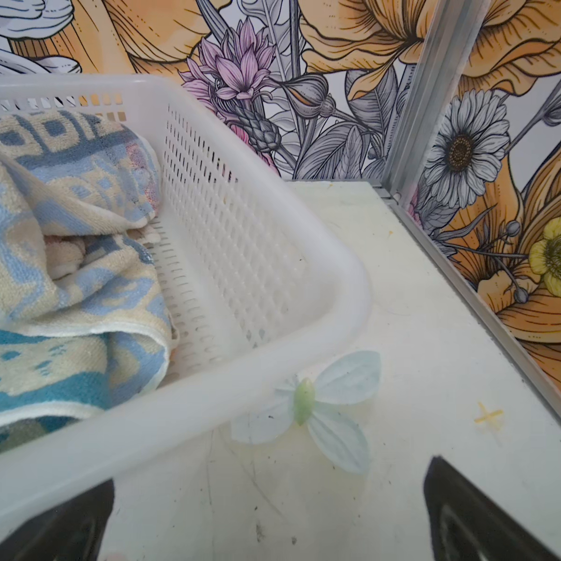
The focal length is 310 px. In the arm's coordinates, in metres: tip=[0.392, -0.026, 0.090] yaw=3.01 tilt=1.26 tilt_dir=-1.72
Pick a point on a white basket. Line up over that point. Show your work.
White basket: pixel (262, 281)
Going straight down, the gripper lands at: (256, 538)
Error right in the picture ≈ 0.000 m
Error up in the picture ≈ 0.121 m
Picture right, in the arm's axes = (cos(yaw), sin(yaw)) = (cos(3.01), sin(3.01)) = (-0.991, 0.131)
Picture up, in the arm's axes = (-sin(yaw), cos(yaw)) = (-0.131, -0.991)
Move = error right × picture right + error up × picture up = 0.000 × (-0.991, 0.131) + 0.121 × (-0.131, -0.991) = (-0.016, -0.120) m
New position = tip + move = (0.392, -0.026) + (-0.016, -0.120) = (0.376, -0.146) m
Distance to move = √((-0.016)² + (-0.120)²) = 0.121 m
Lined up before the move (within 0.02 m)? 0.121 ≥ 0.02, so no
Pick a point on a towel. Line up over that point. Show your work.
Towel: pixel (1, 322)
Going straight down, the gripper lands at: (256, 538)
Error right in the picture ≈ -0.127 m
Error up in the picture ≈ 0.070 m
Picture right, in the arm's axes = (cos(yaw), sin(yaw)) = (cos(3.01), sin(3.01)) = (-0.991, 0.131)
Picture up, in the arm's axes = (-sin(yaw), cos(yaw)) = (-0.131, -0.991)
Move = error right × picture right + error up × picture up = -0.127 × (-0.991, 0.131) + 0.070 × (-0.131, -0.991) = (0.117, -0.086) m
New position = tip + move = (0.392, -0.026) + (0.117, -0.086) = (0.509, -0.112) m
Distance to move = √(0.117² + (-0.086)²) = 0.145 m
Lined up before the move (within 0.02 m)? 0.145 ≥ 0.02, so no
